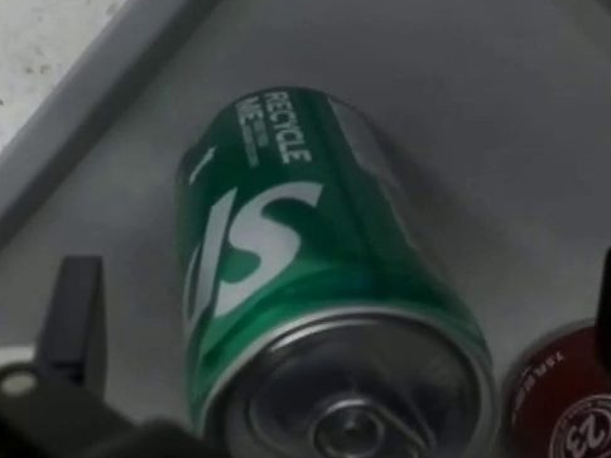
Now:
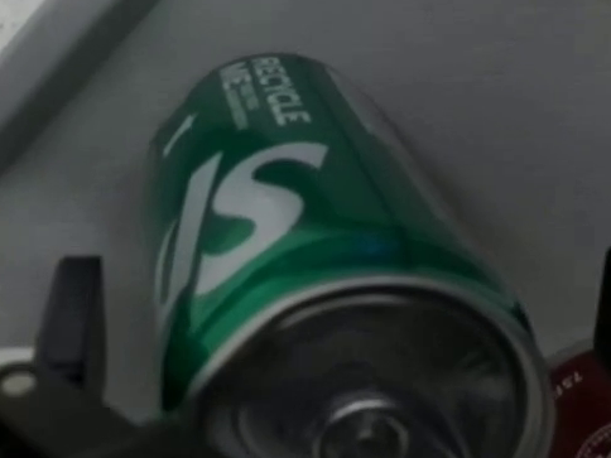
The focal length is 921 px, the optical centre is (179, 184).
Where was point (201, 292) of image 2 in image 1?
[219, 313]
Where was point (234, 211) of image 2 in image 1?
[245, 245]
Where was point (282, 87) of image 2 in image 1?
[288, 124]
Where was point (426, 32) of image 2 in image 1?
[417, 62]
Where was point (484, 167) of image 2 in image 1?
[473, 175]
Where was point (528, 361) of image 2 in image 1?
[479, 366]
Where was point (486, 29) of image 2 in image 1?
[471, 58]
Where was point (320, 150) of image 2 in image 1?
[316, 189]
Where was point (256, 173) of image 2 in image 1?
[264, 210]
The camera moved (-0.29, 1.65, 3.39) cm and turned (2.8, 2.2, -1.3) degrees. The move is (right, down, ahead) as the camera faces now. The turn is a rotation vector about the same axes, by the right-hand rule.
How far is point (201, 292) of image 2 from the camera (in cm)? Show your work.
Same point in image 1: (219, 313)
Lens distortion: small
Without the rotation = (219, 313) rotated by (-2.8, -2.2, 1.3) degrees = (180, 360)
Parallax in y = 360 − 292 = 68 px
Pixels from centre = 360 − 184 = 176 px
Depth = (focal length × move down − pixels from centre × move ahead) / parallax = (921 × 1.65 − 176 × 3.39) / 68 = (1519.65 − 596.64) / 68 = 923.01 / 68 = 13.6 cm
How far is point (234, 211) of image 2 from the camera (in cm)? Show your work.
Same point in image 1: (245, 245)
Lens distortion: small
Without the rotation = (245, 245) rotated by (-2.8, -2.2, 1.3) degrees = (208, 291)
Parallax in y = 291 − 211 = 80 px
Pixels from centre = 291 − 184 = 107 px
Depth = (focal length × move down − pixels from centre × move ahead) / parallax = (921 × 1.65 − 107 × 3.39) / 80 = (1519.65 − 362.73) / 80 = 1156.92 / 80 = 14.5 cm
